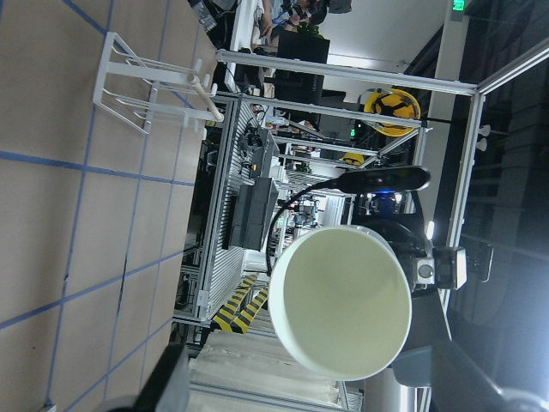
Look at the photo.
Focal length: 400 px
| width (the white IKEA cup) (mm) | 85 |
